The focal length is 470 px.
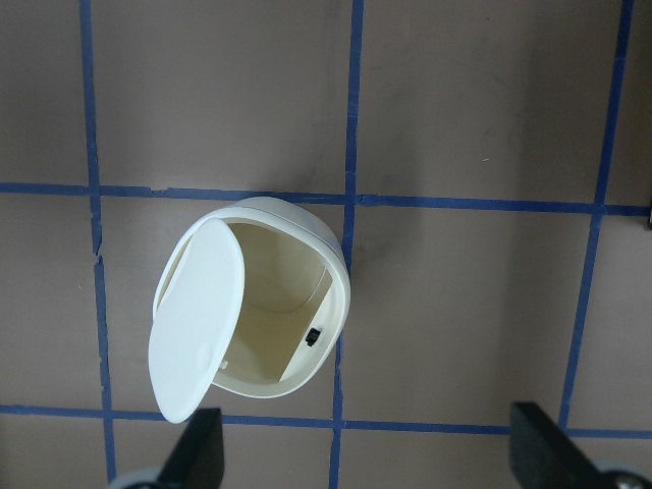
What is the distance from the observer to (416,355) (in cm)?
48.5

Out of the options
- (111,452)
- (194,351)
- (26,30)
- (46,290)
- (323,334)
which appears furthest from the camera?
(111,452)

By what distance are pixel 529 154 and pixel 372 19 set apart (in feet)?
0.620

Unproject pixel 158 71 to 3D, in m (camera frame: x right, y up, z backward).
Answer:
(-0.157, 0.153, -0.425)

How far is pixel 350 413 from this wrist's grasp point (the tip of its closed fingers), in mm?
362

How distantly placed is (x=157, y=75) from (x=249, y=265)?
7.58 inches

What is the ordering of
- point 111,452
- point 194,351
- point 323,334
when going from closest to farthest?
point 194,351 → point 323,334 → point 111,452

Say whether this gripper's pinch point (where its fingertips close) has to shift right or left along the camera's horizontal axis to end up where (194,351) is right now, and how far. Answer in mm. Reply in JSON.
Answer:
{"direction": "left", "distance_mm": 88}

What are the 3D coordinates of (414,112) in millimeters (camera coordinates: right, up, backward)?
(75, 118, -432)

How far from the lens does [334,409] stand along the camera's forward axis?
1.636 ft

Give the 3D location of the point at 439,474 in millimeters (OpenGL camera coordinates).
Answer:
(118, -255, -515)

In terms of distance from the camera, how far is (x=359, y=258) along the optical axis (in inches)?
18.20

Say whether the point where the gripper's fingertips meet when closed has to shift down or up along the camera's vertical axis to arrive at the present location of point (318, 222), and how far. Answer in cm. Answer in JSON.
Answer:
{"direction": "up", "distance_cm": 7.7}

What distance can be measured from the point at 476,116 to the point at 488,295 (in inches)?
6.88

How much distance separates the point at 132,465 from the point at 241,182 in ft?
1.110

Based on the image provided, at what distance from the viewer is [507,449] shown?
1.663 feet

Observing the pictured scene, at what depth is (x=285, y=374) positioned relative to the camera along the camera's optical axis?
1.139 feet

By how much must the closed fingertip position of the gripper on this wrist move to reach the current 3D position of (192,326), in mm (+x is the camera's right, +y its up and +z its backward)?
(-93, 10, -117)

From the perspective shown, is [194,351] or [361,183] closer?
[194,351]

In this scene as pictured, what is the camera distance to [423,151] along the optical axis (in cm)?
44.0

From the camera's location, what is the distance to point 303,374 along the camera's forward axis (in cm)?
34.1

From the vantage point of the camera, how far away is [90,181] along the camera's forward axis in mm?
447

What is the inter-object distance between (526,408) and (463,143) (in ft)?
1.106

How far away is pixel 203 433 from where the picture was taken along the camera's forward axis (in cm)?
12.7

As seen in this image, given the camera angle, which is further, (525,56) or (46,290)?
(46,290)

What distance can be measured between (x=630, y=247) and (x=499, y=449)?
250 mm

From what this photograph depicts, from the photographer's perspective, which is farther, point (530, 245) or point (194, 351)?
point (530, 245)
